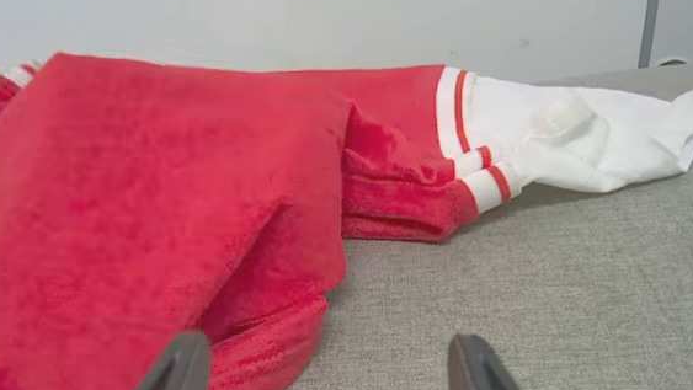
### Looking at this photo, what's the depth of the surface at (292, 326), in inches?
From the viewpoint of this photo, the surface at (292, 326) is 7.6 inches away.

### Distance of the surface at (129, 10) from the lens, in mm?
The range from the camera to the surface at (129, 10) is 555 millimetres.

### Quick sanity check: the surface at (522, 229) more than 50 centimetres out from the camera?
No.

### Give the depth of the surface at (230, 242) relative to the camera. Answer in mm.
Looking through the camera, the surface at (230, 242) is about 180 millimetres away.

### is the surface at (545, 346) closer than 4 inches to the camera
No.

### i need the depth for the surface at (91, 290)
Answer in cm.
The range from the camera to the surface at (91, 290) is 17.0 centimetres.

